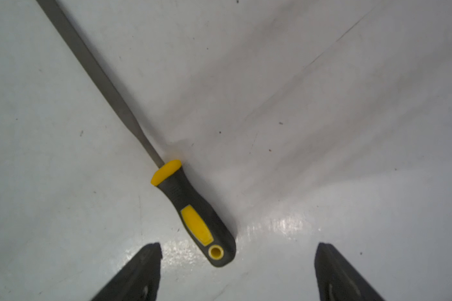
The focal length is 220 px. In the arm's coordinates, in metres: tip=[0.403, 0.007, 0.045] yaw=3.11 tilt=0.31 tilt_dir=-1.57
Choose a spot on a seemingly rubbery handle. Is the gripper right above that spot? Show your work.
Seemingly rubbery handle: pixel (209, 232)
Going straight down, the gripper lands at: (241, 217)
Offset right in the picture ≈ -0.017 m
Offset up in the picture ≈ 0.000 m
Picture right, in the arm's axes = (cos(yaw), sin(yaw)) = (cos(3.11), sin(3.11)) = (-1.000, 0.032)
Picture up, in the arm's axes = (-sin(yaw), cos(yaw)) = (-0.032, -1.000)
Move = offset right × picture right + offset up × picture up = -0.017 × (-1.000, 0.032) + 0.000 × (-0.032, -1.000) = (0.017, -0.001) m
Goal = tip + move = (0.403, 0.007) + (0.017, -0.001) = (0.420, 0.006) m
Length of the move = √(0.017² + (-0.001)²) = 0.017 m
Lined up (within 0.02 m)? 0.017 < 0.02, so yes
